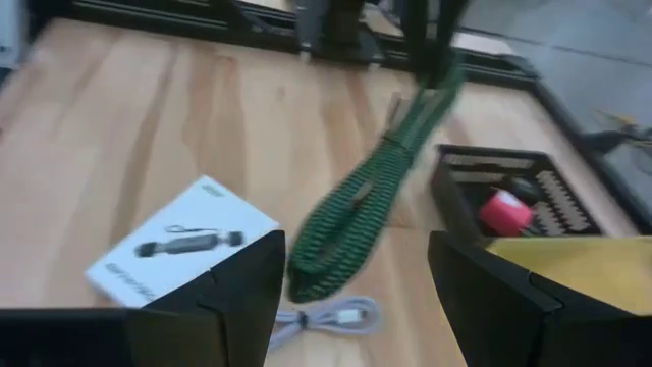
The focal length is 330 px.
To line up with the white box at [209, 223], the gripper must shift left.
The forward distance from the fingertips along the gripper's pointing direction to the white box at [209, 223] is 142 mm.
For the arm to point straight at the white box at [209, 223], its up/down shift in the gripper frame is 67 mm down.
